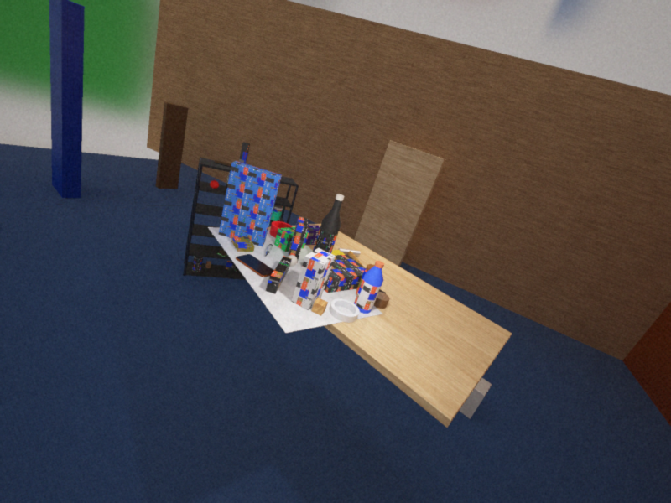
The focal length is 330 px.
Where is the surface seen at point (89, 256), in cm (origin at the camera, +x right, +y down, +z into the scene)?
(-177.2, 3.9, 237.2)

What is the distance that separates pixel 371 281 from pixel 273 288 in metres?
0.319

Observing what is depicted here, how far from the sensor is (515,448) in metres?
1.973

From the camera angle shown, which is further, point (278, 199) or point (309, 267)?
point (278, 199)

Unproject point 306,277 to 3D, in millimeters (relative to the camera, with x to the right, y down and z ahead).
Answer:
(-89, 78, 1009)

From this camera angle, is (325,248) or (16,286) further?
(16,286)

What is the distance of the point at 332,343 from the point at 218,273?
42.96 inches

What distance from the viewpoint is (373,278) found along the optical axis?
1.080m

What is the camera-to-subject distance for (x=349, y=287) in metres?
1.239

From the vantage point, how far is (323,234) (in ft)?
4.263

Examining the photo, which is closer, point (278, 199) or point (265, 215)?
point (265, 215)

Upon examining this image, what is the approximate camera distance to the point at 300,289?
1.029m

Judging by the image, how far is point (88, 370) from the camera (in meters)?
1.576

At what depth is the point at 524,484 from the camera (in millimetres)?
1760

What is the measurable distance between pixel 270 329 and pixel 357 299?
1.305 m

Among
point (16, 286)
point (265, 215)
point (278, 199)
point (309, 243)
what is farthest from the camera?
point (278, 199)

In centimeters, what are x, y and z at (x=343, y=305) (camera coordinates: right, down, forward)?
(2.7, 18.4, 112.0)

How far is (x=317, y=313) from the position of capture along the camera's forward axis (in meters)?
1.034

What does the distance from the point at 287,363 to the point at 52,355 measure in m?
1.171

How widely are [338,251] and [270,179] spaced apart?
436 millimetres

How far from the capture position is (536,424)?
2224 millimetres

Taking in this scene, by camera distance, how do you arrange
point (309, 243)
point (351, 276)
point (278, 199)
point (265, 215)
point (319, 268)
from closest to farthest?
1. point (319, 268)
2. point (351, 276)
3. point (265, 215)
4. point (309, 243)
5. point (278, 199)

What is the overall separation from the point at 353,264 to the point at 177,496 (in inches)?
43.05
